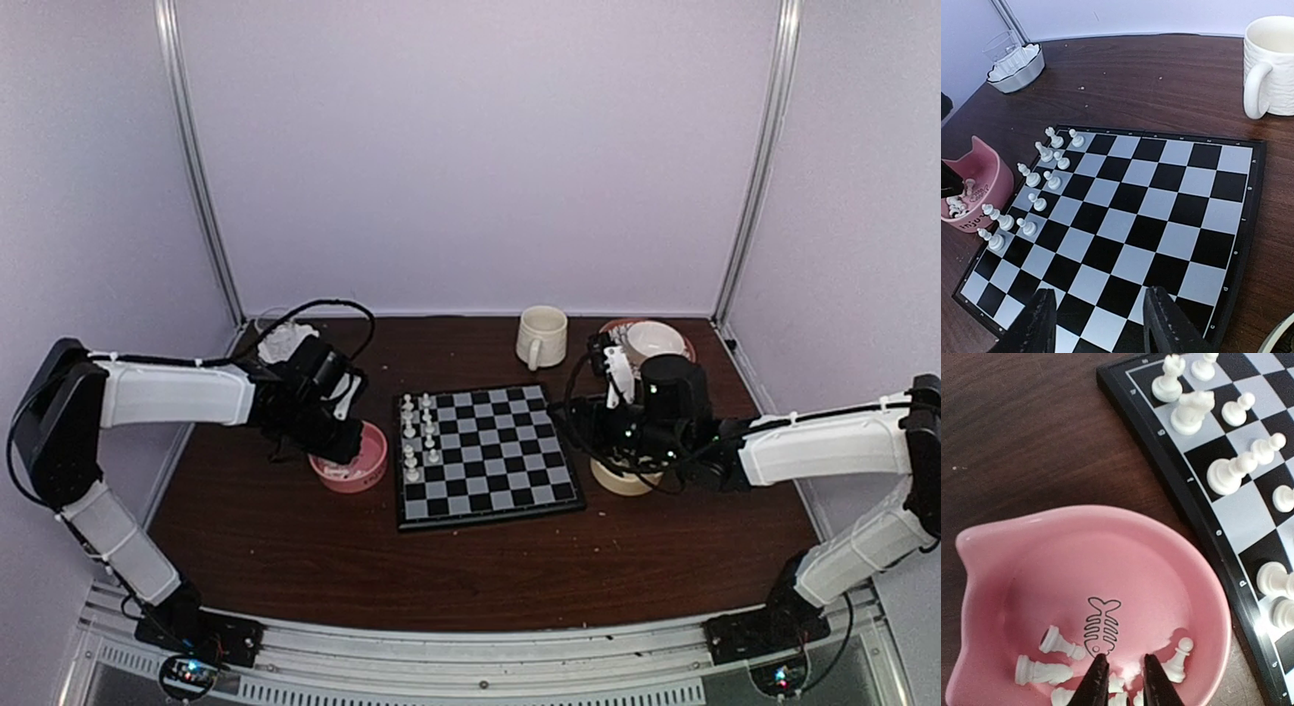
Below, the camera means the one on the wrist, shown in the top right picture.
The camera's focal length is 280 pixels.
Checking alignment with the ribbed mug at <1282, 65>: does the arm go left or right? Right, that's it.
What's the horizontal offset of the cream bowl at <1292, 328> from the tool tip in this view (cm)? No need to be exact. Maybe 14 centimetres to the right.
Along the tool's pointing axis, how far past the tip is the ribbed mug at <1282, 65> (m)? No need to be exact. The ribbed mug at <1282, 65>: 0.19 metres.
